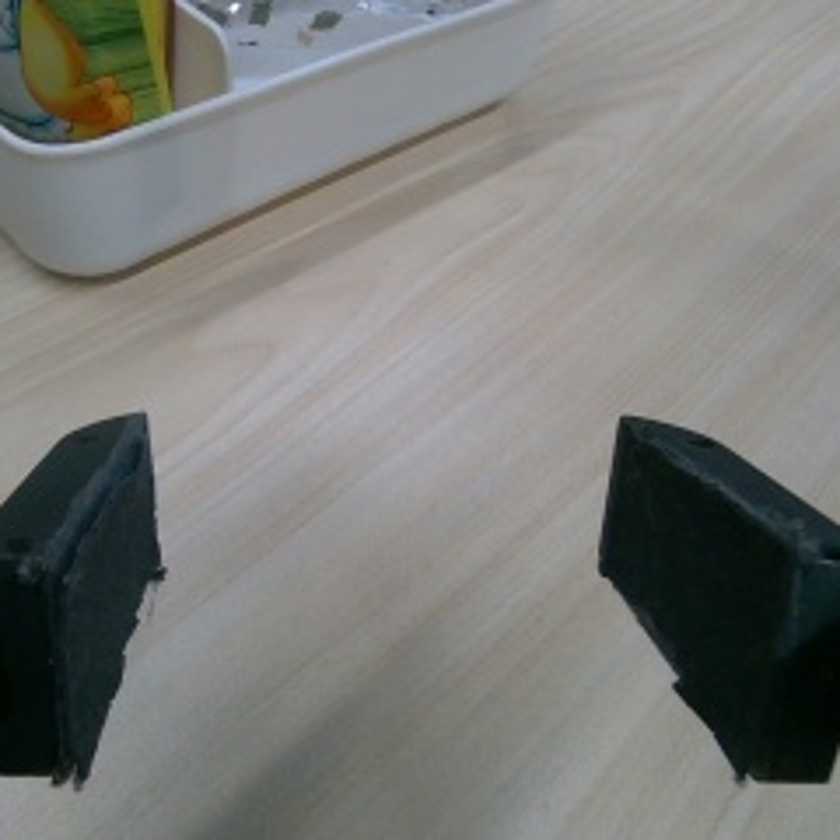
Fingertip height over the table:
6.7 cm
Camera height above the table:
16.1 cm
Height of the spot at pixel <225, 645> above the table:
0.0 cm
